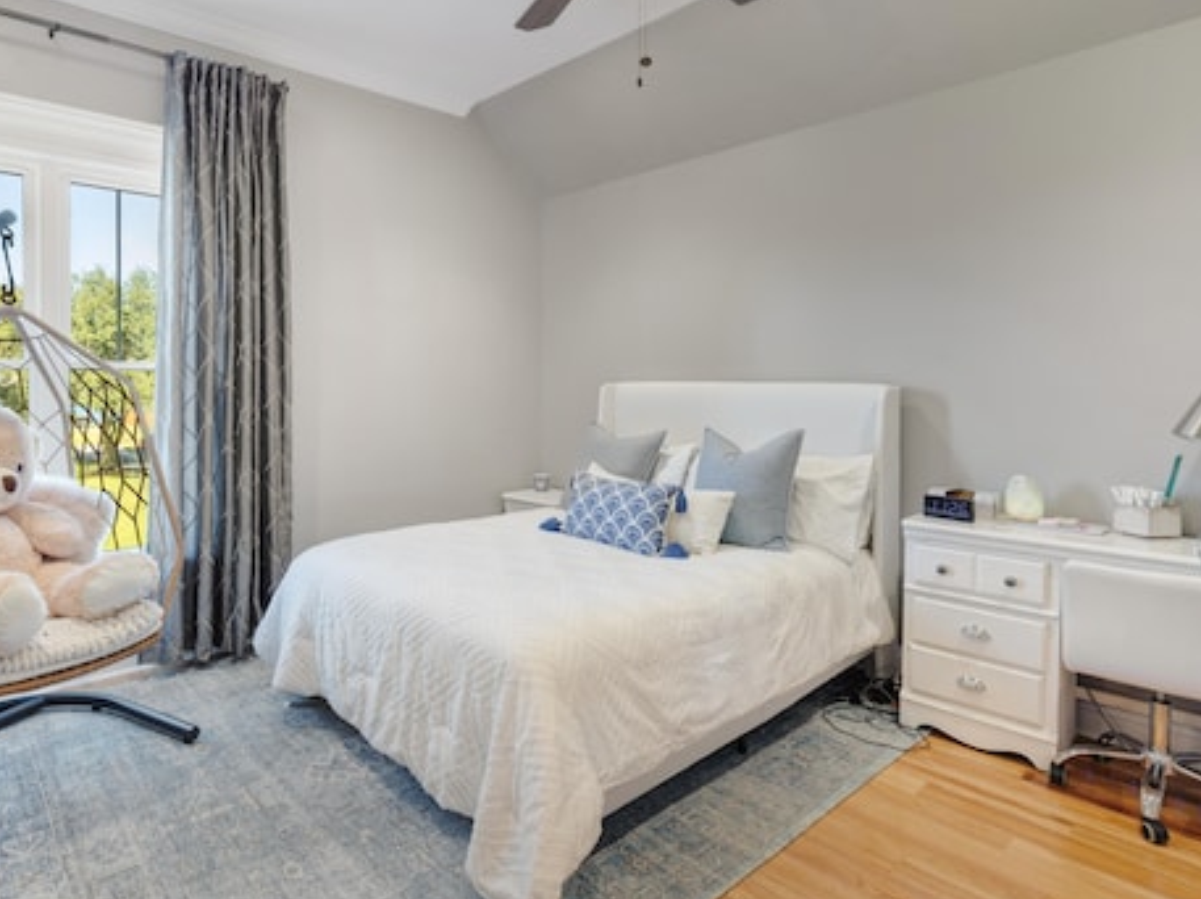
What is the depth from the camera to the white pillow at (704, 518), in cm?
288.9
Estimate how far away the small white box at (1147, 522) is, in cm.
242.8
